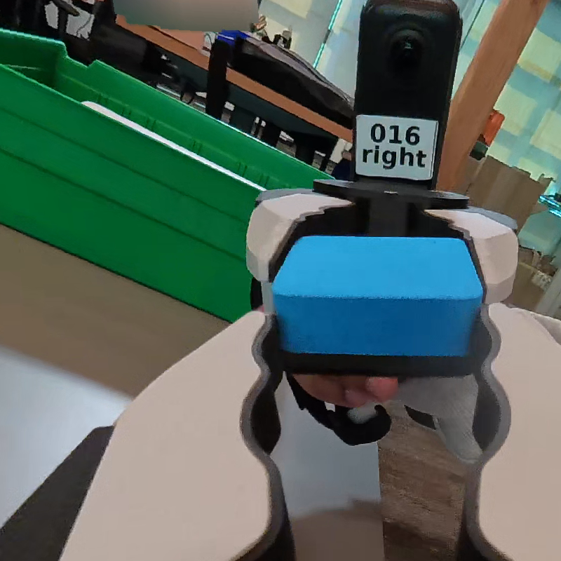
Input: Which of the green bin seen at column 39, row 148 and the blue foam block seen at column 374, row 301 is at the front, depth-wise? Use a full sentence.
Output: Checking the green bin seen at column 39, row 148 against the blue foam block seen at column 374, row 301, the one with less depth is the blue foam block.
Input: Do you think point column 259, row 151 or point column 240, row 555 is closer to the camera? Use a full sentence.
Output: From the camera's viewpoint, the closer of point column 259, row 151 and point column 240, row 555 is point column 240, row 555.
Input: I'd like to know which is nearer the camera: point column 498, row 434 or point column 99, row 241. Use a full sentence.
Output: Of point column 498, row 434 and point column 99, row 241, nearest the camera position is point column 498, row 434.
